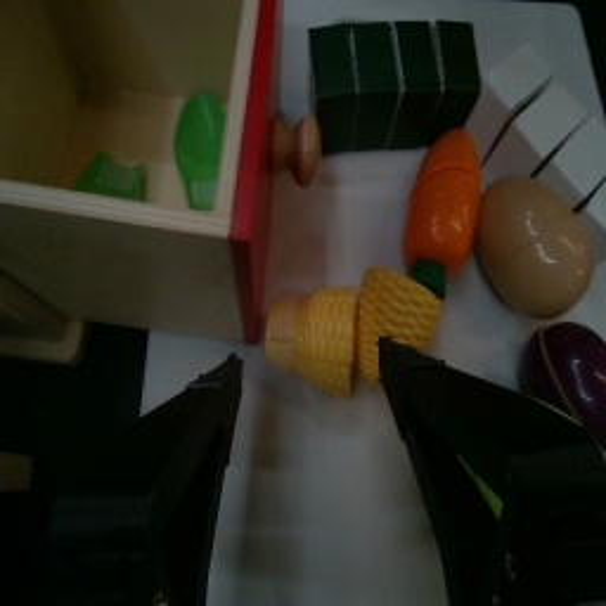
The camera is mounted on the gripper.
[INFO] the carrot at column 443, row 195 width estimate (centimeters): 3
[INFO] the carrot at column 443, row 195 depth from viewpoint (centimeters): 17
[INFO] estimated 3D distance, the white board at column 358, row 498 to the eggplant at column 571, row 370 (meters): 0.10
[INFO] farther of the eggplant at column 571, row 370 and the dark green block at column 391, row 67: dark green block
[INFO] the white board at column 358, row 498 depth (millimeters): 167
